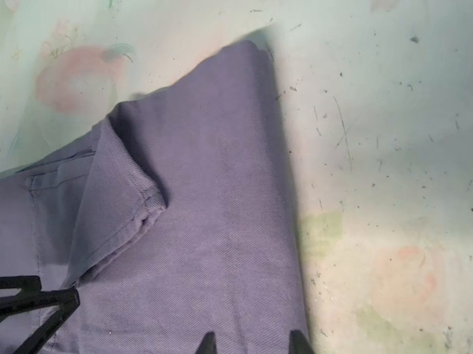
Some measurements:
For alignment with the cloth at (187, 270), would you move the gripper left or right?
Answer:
Left
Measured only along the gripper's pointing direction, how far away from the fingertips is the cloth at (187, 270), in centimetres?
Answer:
About 10.1 cm
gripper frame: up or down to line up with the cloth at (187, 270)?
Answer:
Down
